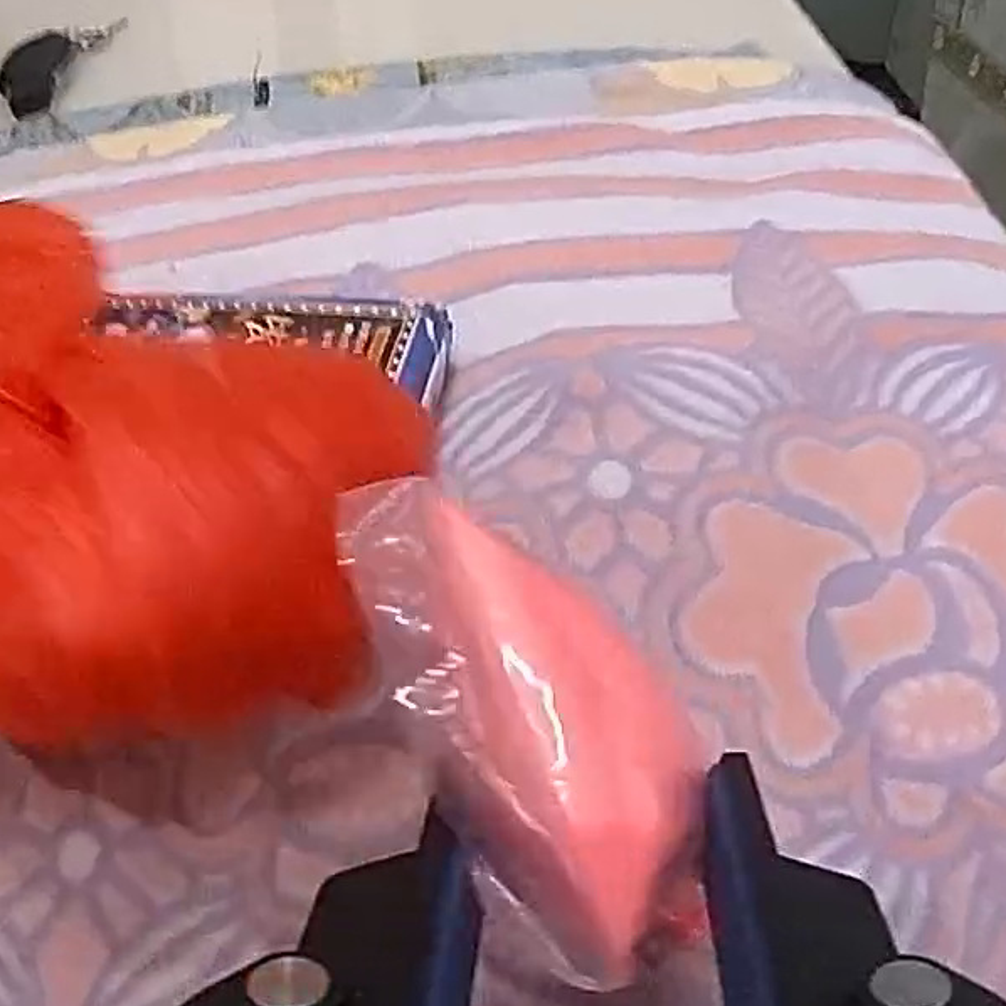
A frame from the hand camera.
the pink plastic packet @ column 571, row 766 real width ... 3 cm
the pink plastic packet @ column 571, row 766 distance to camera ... 11 cm
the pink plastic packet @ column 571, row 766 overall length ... 6 cm
